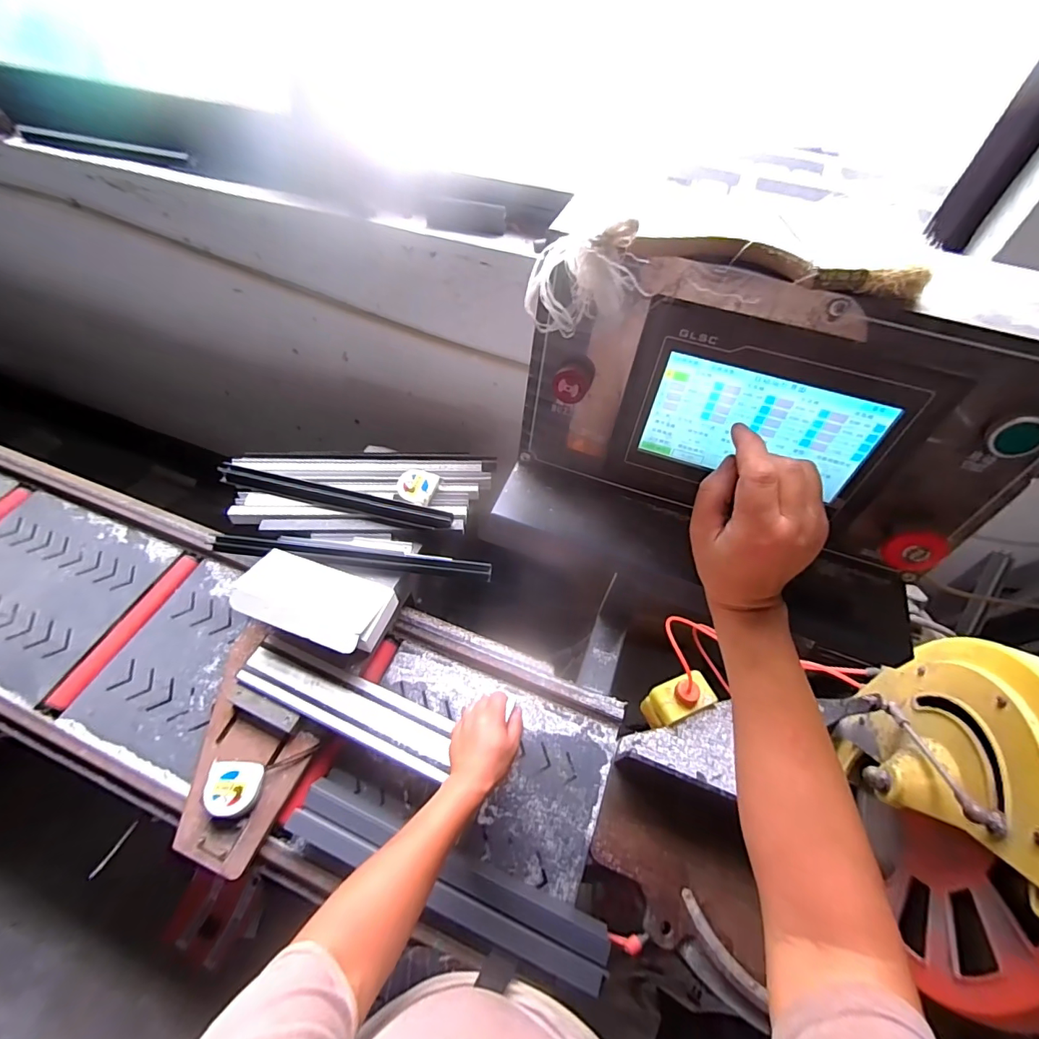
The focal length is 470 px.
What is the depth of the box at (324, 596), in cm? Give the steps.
Opposite edges: (244, 573), (385, 628)
Actual size ≈ 23.4 cm
Size in pixels = √((385 - 244)² + (628 - 573)²) = 151 px
Distance = focal length × actual size / size in pixels = 470 × 23.4 / 151 = 72.8 cm
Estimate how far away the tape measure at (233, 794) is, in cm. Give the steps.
Opposite edges: (203, 789), (261, 789)
Actual size ≈ 8.2 cm
Size in pixels = 261 - 203 = 58 px
Distance = focal length × actual size / size in pixels = 470 × 8.2 / 58 = 66.4 cm
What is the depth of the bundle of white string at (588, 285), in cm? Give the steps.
Opposite edges: (525, 291), (643, 291)
Actual size ≈ 7.7 cm
Size in pixels = 643 - 525 = 118 px
Distance = focal length × actual size / size in pixels = 470 × 7.7 / 118 = 30.7 cm
